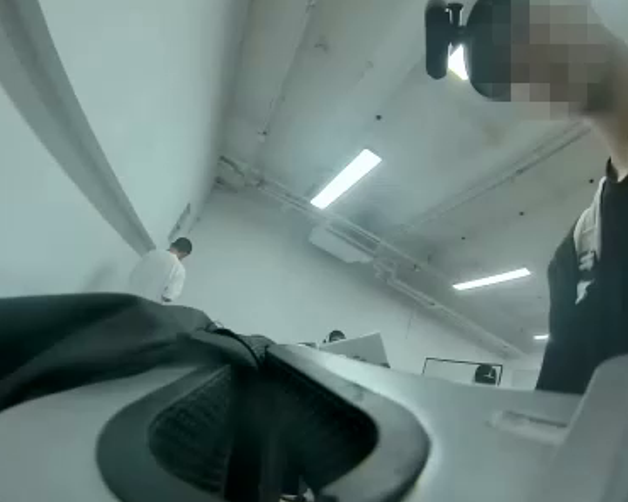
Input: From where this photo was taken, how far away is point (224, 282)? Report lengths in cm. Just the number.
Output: 359.4
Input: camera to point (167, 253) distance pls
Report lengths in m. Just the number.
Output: 1.825
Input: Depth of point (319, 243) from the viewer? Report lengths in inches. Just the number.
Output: 162.0
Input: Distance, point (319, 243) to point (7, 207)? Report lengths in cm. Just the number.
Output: 379.5
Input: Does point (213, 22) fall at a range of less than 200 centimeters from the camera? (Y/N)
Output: Y
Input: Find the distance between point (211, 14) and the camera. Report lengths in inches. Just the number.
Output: 42.7
